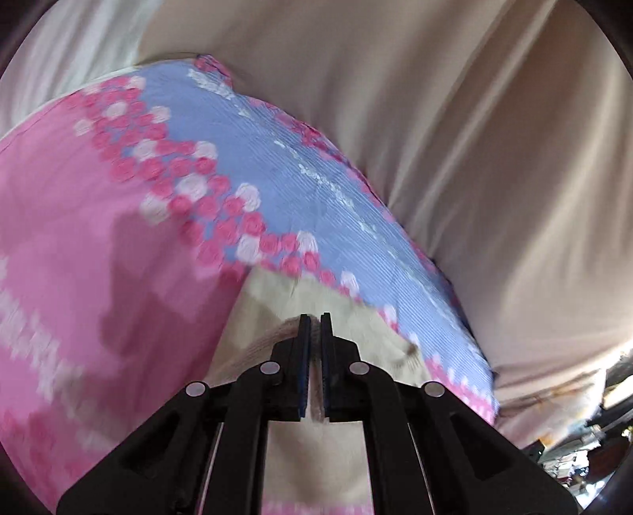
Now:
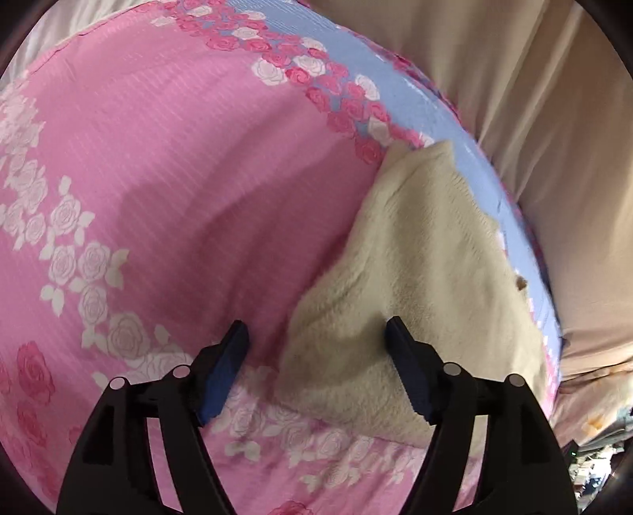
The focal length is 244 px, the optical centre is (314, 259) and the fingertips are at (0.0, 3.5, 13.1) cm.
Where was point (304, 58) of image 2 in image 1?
[188, 179]
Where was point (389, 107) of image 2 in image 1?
[267, 214]
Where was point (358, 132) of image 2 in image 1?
[225, 259]
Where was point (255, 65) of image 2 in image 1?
[143, 203]
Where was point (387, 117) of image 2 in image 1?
[262, 227]
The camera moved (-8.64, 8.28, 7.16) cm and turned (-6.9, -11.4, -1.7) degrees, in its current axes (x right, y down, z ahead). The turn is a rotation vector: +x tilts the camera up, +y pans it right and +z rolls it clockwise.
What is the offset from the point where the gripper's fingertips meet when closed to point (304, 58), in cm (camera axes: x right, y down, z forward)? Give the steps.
In image 1: (188, 179)
Lens distortion: too large to triangulate
Depth by eye ≈ 19.6 cm
Right of the camera ≈ -1.1 cm
Down from the camera ≈ -21.7 cm
From the fingertips = (right, down, depth) − fingertips = (-1.1, -21.7, 19.6) − (0.0, 3.5, 13.1) = (-1.1, -25.2, 6.5) cm
If I closed now, would that point be between the fingertips? no
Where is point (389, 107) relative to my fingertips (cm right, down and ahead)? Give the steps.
In image 1: (267, 214)
Lens distortion: too large to triangulate
Depth by eye ≈ 24.8 cm
Right of the camera ≈ 9.2 cm
Down from the camera ≈ -18.6 cm
From the fingertips = (right, down, depth) − fingertips = (9.2, -18.6, 24.8) − (0.0, 3.5, 13.1) = (9.2, -22.1, 11.7) cm
If I closed now, would that point be between the fingertips? no
